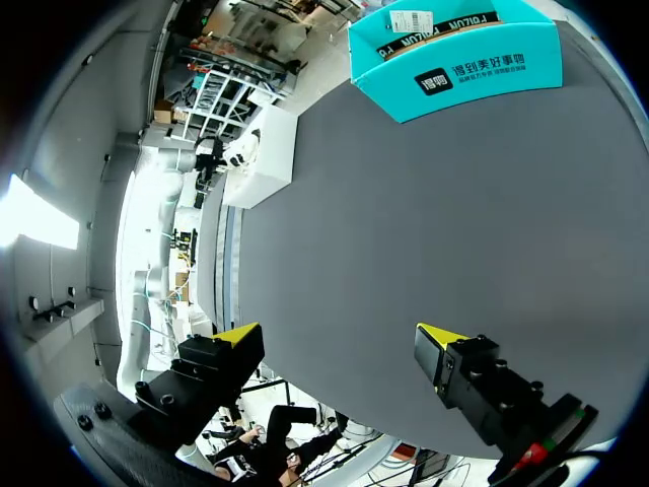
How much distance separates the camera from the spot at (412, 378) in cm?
33.1

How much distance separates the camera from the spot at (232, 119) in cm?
348.3

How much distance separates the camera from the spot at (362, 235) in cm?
44.9

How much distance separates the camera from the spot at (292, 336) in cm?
60.9

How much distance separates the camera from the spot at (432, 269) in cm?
33.6

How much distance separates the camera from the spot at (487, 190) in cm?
27.2

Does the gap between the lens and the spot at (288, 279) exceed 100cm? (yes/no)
no

